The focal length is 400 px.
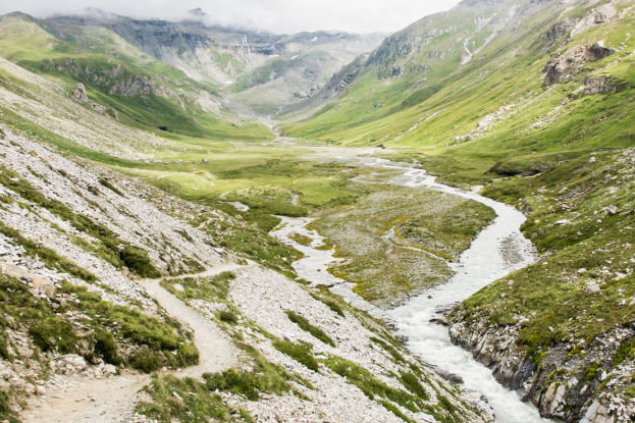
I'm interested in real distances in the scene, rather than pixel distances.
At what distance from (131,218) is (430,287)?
1798 inches

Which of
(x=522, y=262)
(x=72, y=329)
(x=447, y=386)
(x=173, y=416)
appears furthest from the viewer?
(x=522, y=262)

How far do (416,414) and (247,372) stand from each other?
13821mm

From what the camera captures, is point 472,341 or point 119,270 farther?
point 472,341

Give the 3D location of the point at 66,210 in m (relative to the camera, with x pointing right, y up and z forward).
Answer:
(-20.95, 0.14, 34.39)

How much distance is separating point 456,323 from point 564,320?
13.5 m

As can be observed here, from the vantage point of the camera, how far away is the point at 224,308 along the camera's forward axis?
35073 millimetres

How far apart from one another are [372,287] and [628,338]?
37032 mm

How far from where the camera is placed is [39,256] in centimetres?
2483

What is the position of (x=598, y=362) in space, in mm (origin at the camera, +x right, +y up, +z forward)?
(23922, -12766, 34668)

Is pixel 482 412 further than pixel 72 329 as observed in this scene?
Yes

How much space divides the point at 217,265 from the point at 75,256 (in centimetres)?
2346

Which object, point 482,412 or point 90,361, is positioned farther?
point 482,412

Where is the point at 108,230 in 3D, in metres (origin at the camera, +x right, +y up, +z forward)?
(-18.53, -1.66, 36.54)

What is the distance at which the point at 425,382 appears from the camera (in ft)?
120

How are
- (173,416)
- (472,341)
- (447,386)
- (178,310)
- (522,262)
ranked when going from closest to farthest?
(173,416) < (178,310) < (447,386) < (472,341) < (522,262)

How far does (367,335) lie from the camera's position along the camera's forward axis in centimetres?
4301

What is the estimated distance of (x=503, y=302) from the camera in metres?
49.8

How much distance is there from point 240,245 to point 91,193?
107 ft

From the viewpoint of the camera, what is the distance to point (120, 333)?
22584 millimetres

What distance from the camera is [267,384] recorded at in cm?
2390

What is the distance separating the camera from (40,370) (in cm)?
1773

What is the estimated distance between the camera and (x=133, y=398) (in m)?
18.3
